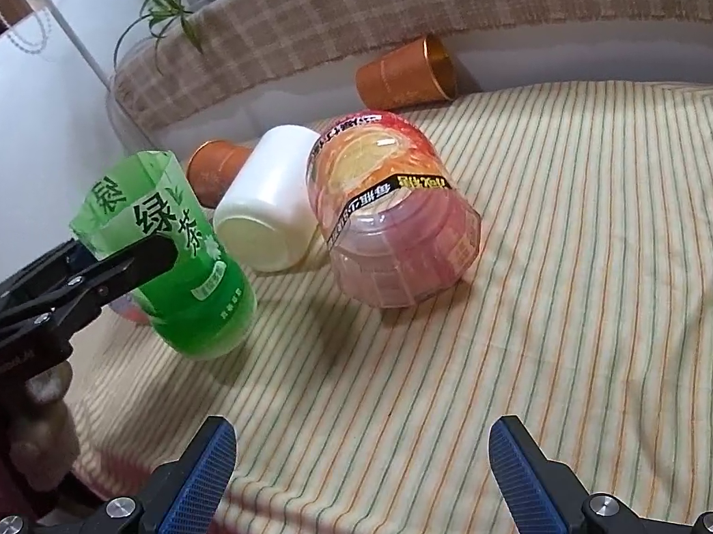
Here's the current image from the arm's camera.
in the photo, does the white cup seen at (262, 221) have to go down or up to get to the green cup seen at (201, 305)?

down

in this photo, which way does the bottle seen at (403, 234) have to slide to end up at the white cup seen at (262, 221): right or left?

left

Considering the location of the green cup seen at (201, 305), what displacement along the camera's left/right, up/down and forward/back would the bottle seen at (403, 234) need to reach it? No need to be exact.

100 mm left, 33 mm down, 10 mm forward

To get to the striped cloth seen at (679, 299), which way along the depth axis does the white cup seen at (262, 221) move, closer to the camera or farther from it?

closer

